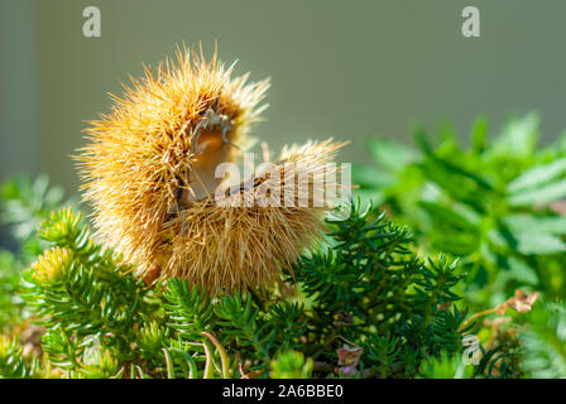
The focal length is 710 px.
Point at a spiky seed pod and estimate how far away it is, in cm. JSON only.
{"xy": [183, 181], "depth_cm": 20.9}
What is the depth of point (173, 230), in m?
0.21
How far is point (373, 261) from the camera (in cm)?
21.9
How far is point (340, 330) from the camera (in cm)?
21.8
